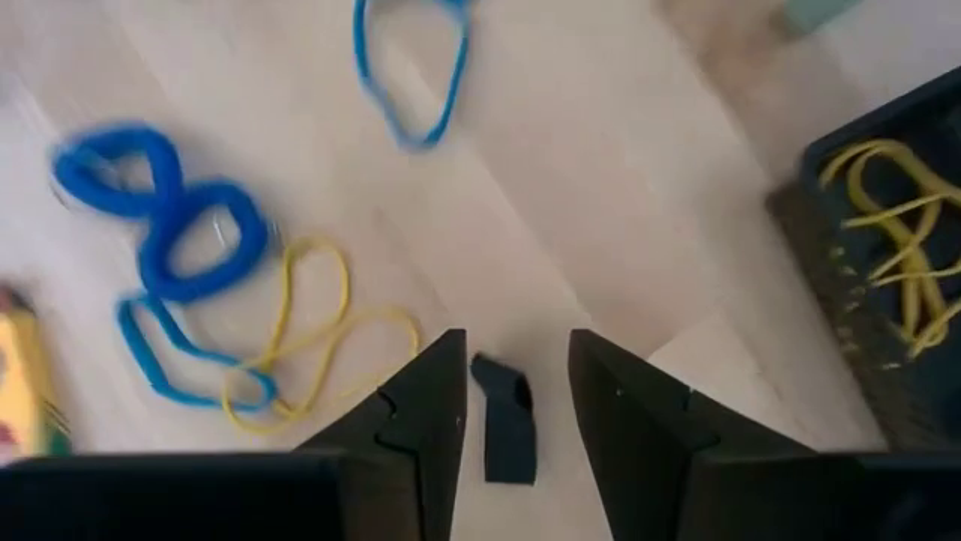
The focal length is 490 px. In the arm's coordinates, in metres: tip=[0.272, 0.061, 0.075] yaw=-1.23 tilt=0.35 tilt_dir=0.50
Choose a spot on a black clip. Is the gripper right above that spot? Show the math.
Black clip: pixel (505, 417)
Where the gripper would land: (517, 311)
Gap right in the image: about -0.006 m
Gap up in the image: about -0.040 m
Image right, in the arm's axes = (cos(yaw), sin(yaw)) = (cos(-1.23), sin(-1.23)) = (0.334, -0.942)
Image up, in the arm's axes = (-sin(yaw), cos(yaw)) = (0.942, 0.334)
Move = gap right * image right + gap up * image up = -0.006 * (0.334, -0.942) + (-0.040) * (0.942, 0.334) = (-0.040, -0.008) m
New position = tip + move = (0.272, 0.061) + (-0.040, -0.008) = (0.232, 0.053) m
Distance to move = sqrt((-0.040)^2 + (-0.008)^2) = 0.041 m
Lined up (within 0.02 m)? 0.041 >= 0.02, so no
